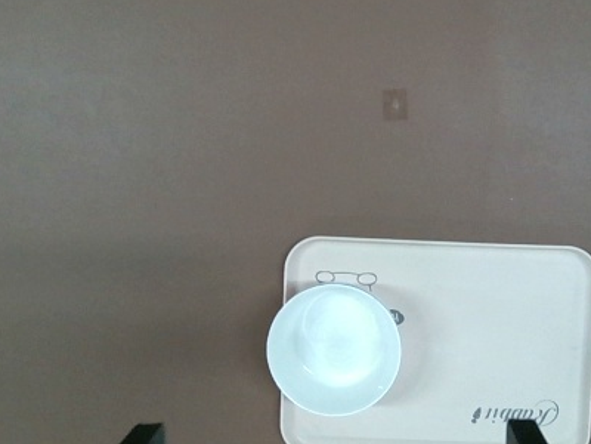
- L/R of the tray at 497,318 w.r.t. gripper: right
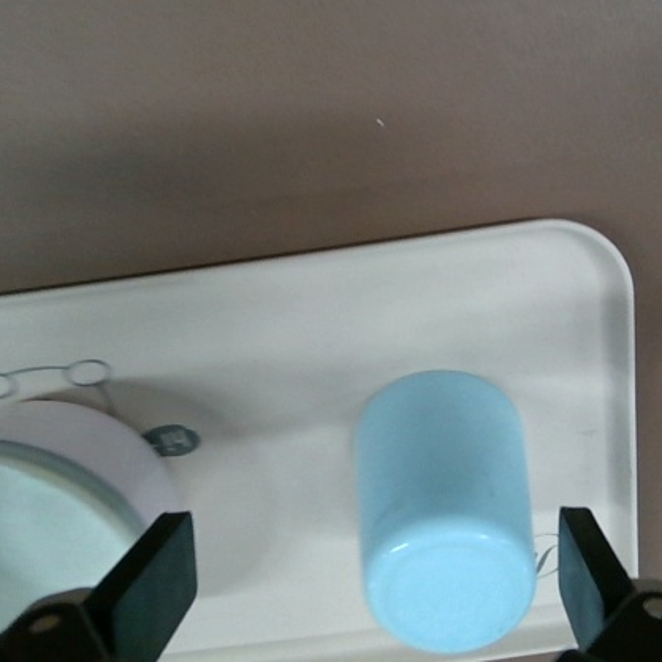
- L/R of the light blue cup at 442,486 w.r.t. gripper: right
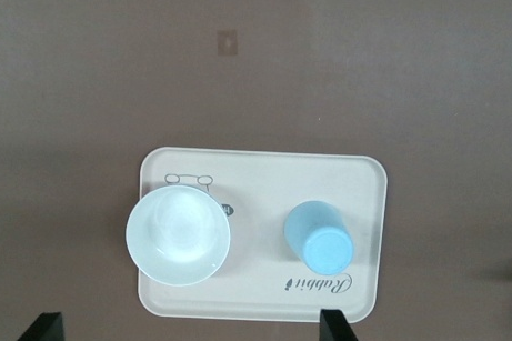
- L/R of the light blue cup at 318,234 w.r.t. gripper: right
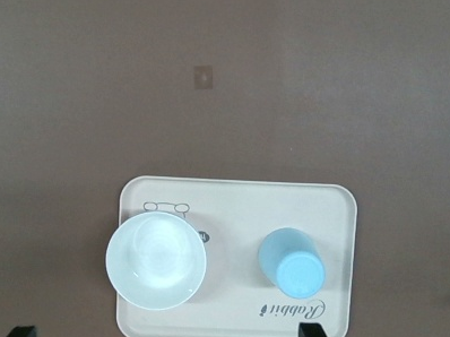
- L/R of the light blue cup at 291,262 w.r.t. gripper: right
